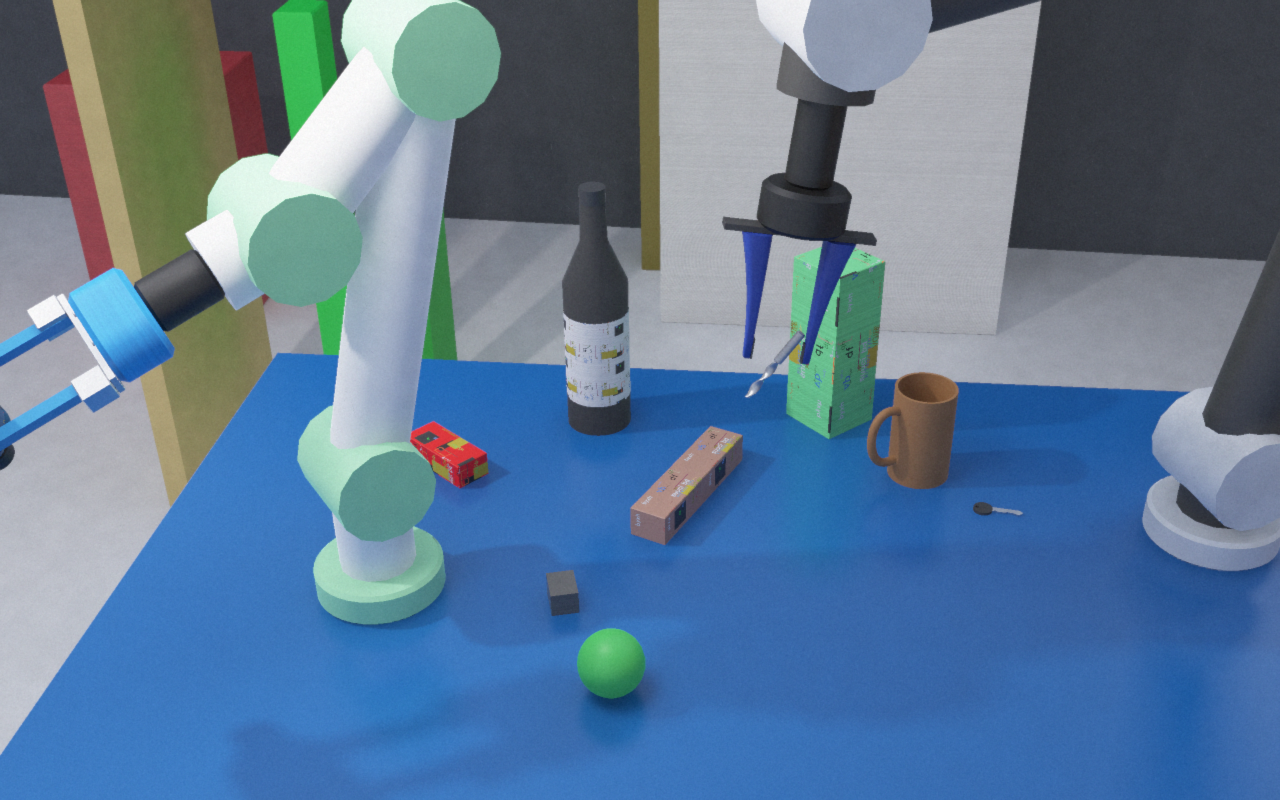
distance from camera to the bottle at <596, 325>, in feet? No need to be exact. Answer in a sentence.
I'd estimate 5 ft.
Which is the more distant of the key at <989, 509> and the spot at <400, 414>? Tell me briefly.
The key at <989, 509>, by depth.
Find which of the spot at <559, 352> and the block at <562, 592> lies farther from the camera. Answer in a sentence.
The spot at <559, 352> is the more distant one.
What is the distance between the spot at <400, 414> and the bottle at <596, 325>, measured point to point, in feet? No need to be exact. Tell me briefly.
Straight line: 1 ft.
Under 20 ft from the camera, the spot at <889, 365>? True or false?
True.
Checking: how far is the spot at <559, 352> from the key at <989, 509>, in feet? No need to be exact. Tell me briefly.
Estimated: 7 ft.
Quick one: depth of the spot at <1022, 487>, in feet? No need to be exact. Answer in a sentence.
It's roughly 5 ft from the lens.
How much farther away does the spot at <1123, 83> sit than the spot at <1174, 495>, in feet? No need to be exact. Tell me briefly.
Roughly 7 ft.
